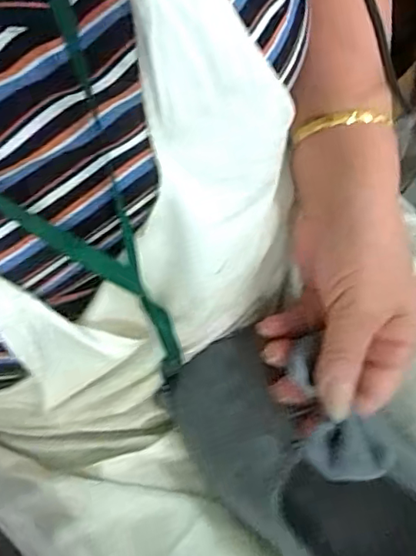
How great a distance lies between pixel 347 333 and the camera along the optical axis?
29.0 cm

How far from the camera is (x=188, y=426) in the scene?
0.34 meters

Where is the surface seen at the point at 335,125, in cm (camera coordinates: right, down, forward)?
(7.4, -8.9, 30.5)

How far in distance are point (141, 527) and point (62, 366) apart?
13.1 cm

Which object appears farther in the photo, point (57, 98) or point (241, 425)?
point (241, 425)

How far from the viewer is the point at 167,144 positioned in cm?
21.1

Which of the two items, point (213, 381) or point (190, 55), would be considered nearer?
point (190, 55)

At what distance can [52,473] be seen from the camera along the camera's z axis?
0.35 metres

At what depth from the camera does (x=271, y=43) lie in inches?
8.46

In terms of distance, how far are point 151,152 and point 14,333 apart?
0.09 m

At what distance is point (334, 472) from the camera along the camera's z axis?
287mm

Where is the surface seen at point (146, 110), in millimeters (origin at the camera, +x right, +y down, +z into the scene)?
(-23, -64, 199)

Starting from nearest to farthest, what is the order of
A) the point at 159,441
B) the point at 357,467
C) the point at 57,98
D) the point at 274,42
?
the point at 57,98, the point at 274,42, the point at 357,467, the point at 159,441

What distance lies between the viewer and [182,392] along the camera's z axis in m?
0.34

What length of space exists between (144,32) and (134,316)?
145 millimetres

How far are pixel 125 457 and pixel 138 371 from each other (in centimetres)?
6.9

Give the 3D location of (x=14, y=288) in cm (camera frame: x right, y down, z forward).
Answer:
(-7.6, 0.3, 21.7)

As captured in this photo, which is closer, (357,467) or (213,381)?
(357,467)

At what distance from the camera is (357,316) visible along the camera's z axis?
0.28 metres

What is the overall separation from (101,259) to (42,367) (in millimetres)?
68

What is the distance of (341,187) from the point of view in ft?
0.97

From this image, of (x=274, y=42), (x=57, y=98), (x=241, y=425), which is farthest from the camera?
(x=241, y=425)
